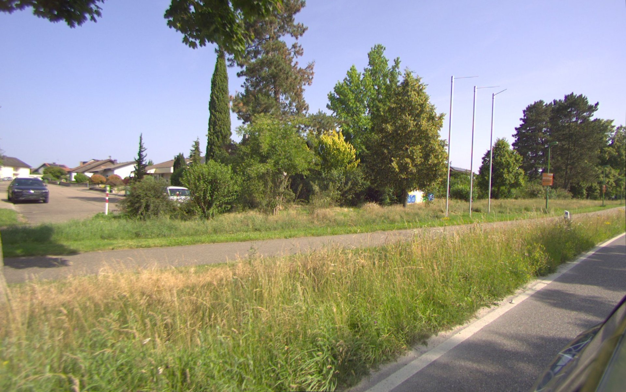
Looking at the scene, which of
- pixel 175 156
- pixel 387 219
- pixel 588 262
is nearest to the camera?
pixel 588 262

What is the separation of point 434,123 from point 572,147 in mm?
55960

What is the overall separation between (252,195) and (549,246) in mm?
13198

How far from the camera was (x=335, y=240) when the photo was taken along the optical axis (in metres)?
8.67

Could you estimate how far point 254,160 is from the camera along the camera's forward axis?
1375cm

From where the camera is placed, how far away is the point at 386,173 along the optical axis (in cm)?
2078

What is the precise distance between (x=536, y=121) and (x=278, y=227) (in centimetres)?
6953

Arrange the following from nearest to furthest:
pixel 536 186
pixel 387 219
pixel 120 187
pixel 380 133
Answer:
1. pixel 120 187
2. pixel 387 219
3. pixel 380 133
4. pixel 536 186

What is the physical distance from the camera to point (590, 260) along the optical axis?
24.8 feet

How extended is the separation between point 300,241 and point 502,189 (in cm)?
4021

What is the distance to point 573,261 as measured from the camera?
7.38 meters

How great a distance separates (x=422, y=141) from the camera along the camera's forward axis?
1964cm

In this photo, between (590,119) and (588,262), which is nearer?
(588,262)

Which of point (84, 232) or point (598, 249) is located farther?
point (598, 249)

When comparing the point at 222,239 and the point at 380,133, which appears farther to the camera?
the point at 380,133

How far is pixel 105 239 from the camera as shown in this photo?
735 cm

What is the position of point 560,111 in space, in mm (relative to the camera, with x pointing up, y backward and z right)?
(15150, -62985, 48940)

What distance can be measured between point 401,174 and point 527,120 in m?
59.5

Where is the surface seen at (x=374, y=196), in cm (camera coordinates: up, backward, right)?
(-29, -2459, 496)

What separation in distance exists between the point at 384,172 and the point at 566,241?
13157mm

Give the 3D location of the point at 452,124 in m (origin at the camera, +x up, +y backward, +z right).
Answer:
(4.27, -21.13, 9.36)

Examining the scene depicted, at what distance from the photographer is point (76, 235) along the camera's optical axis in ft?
24.6

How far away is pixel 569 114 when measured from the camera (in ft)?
200
